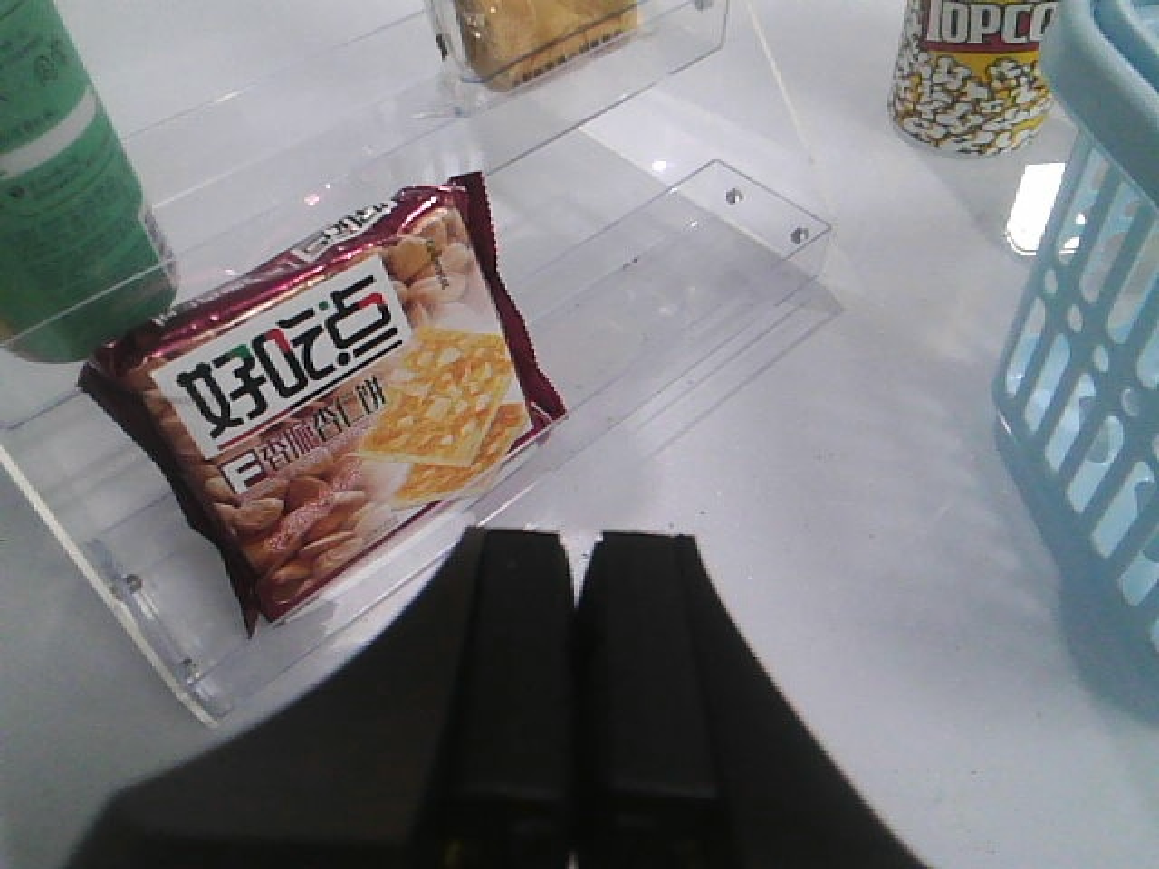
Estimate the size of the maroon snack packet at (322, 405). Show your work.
True span ≈ 13.7 cm
Edge pixels: (174, 492), (509, 296)
Span in pixels = √((509 − 174)² + (492 − 296)²) = 388 px
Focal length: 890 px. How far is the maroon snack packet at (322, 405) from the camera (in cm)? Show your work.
Depth = focal length × true span ÷ span in pixels = 890 × 13.7 ÷ 388 = 31.4 cm
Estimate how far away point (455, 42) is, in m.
0.366
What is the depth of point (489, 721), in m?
0.079
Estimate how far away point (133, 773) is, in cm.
31.5
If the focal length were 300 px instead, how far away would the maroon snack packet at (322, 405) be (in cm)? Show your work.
Depth = focal length × true span ÷ span in pixels = 300 × 13.7 ÷ 388 = 10.6 cm
